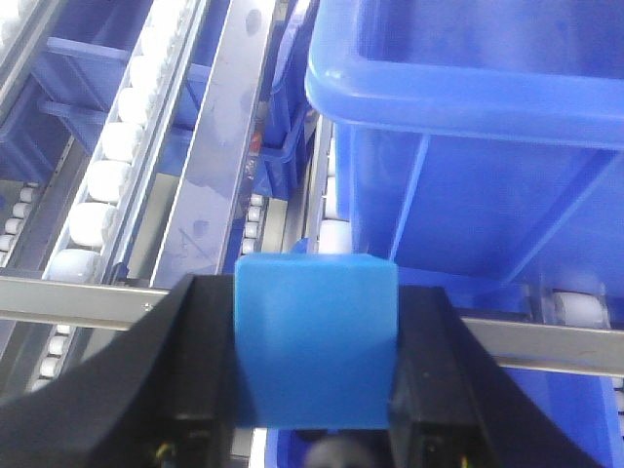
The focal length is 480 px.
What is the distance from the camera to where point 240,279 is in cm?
9.8

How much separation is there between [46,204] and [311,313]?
3.646 feet

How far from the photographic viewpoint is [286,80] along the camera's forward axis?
72.8cm

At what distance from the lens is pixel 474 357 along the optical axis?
8.8cm

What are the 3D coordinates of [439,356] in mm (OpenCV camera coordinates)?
(25, 27, 89)

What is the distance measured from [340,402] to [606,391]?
67.2 cm

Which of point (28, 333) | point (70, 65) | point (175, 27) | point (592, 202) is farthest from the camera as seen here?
point (28, 333)

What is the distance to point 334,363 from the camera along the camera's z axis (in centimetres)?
9.9

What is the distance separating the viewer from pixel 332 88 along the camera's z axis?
0.530ft

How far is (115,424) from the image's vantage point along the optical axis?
2.47 inches

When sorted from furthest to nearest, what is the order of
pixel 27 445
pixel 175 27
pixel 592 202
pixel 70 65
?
pixel 70 65 → pixel 175 27 → pixel 592 202 → pixel 27 445

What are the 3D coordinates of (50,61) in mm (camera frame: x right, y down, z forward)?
(-406, -242, 773)

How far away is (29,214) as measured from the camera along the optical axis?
103.7 cm

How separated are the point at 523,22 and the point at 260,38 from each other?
0.750 ft

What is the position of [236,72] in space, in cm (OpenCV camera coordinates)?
(-5.1, -10.8, 36.9)

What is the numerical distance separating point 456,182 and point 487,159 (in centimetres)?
2.3

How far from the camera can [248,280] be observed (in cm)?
9.8

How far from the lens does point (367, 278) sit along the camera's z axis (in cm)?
9.8

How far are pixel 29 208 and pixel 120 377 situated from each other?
44.09 inches

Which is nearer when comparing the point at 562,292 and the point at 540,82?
the point at 540,82

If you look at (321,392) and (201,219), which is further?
(201,219)

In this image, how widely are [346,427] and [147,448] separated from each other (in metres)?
0.04
